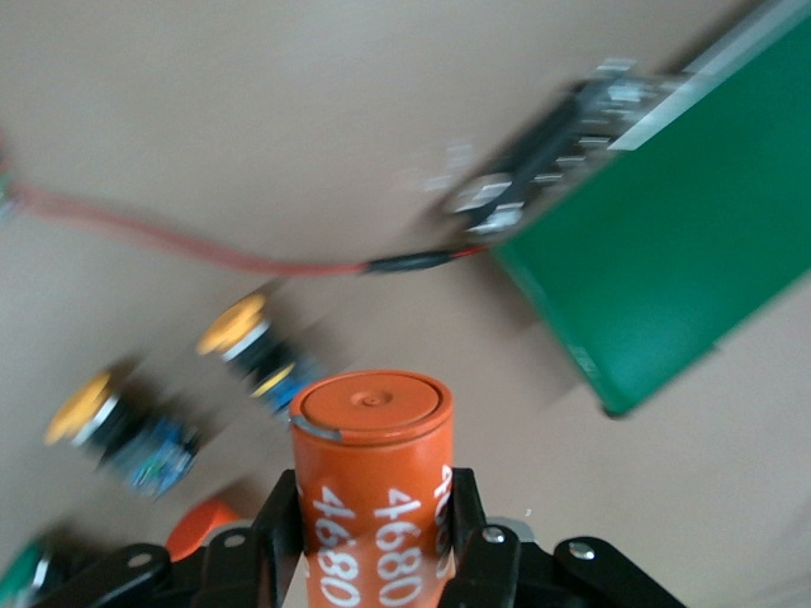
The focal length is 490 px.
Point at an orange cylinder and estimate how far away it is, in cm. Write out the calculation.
Pixel: (373, 431)
Endpoints: (299, 489), (450, 489)
Span in pixels = 450 - 299 = 151 px
Real span ~ 4.0 cm
Distance = focal length * real span / span in pixels = 490 * 4.0 / 151 = 13.0 cm
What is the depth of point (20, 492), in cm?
32.2
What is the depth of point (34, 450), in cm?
31.4
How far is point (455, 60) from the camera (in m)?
0.28
